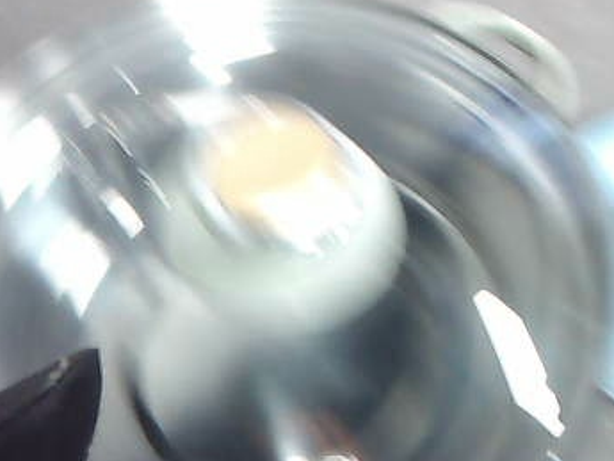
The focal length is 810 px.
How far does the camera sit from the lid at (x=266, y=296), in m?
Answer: 0.246 metres
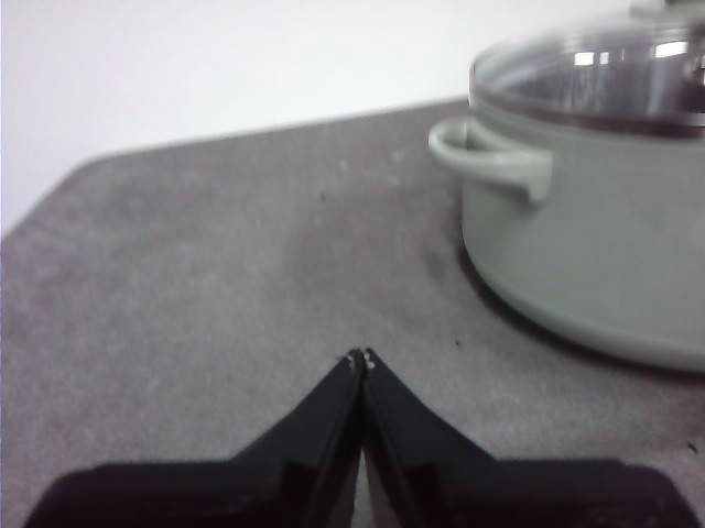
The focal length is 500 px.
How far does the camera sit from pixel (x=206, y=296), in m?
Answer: 0.388 metres
